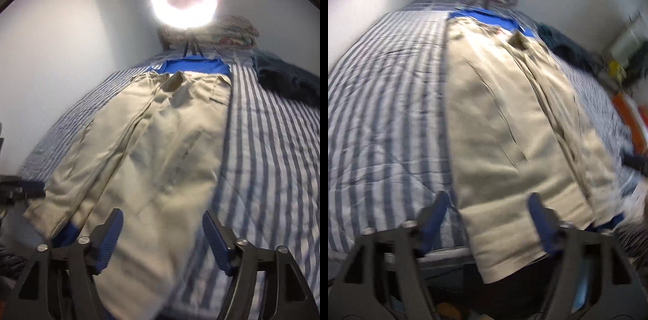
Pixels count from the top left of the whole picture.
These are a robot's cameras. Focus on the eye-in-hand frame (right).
From where the picture was taken, the large beige jacket at x=506, y=137 is about 16.1 centimeters away.
Looking at pixel x=423, y=220 and pixel x=397, y=161, the camera sits closer to pixel x=423, y=220.
Looking at pixel x=430, y=122 and pixel x=439, y=257, the camera sits closer to pixel x=439, y=257.
